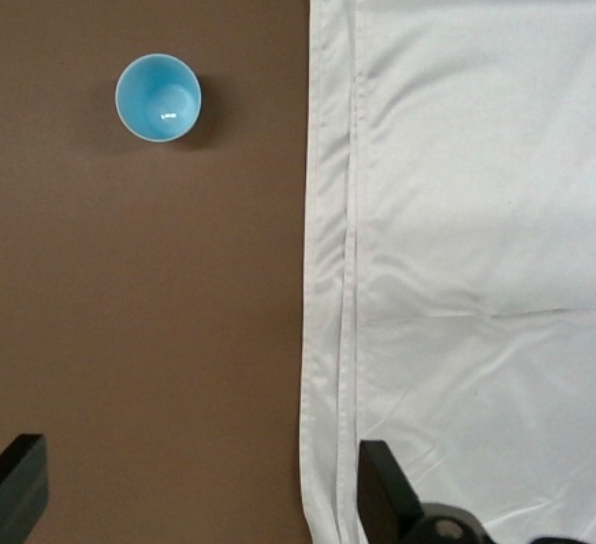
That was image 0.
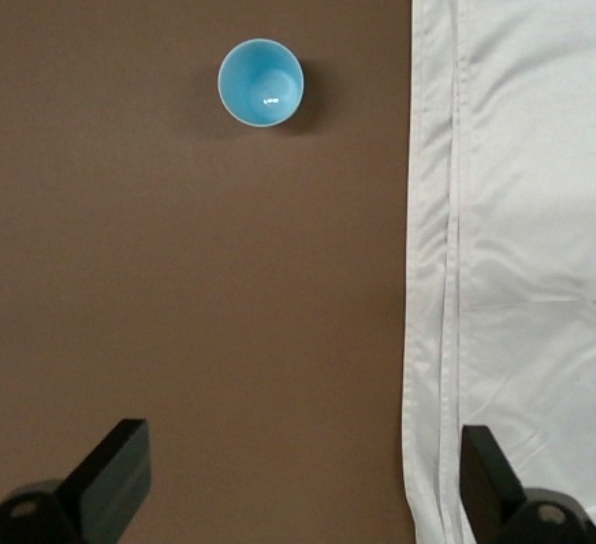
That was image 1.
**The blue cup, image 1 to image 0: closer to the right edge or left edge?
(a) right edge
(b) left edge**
(b)

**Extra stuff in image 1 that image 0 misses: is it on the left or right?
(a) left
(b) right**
(a)

